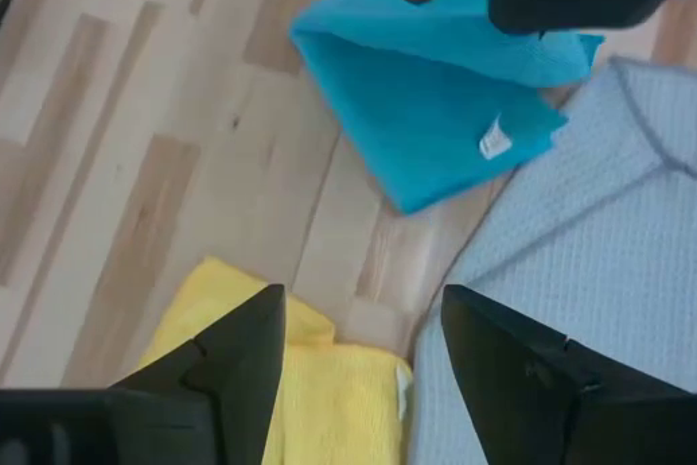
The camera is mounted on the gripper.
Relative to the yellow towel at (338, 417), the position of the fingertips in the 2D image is higher.
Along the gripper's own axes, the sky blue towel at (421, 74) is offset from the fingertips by 6.4 centimeters right, 4.6 centimeters up and 25.5 centimeters forward.
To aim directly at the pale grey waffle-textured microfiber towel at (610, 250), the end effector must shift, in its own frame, down.
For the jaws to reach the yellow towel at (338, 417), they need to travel 0.1 centimeters left, 16.6 centimeters down and 13.1 centimeters forward.
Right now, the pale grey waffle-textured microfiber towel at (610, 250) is 29.2 centimeters from the gripper tips.
